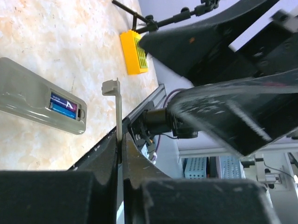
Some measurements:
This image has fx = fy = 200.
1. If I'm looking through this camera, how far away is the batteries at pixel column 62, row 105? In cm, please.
approximately 23.6 cm
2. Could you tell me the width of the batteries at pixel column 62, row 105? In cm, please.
approximately 1.9 cm
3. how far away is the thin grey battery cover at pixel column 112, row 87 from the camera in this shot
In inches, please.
approximately 4.5 in
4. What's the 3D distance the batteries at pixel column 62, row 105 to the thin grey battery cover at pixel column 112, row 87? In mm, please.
approximately 137 mm
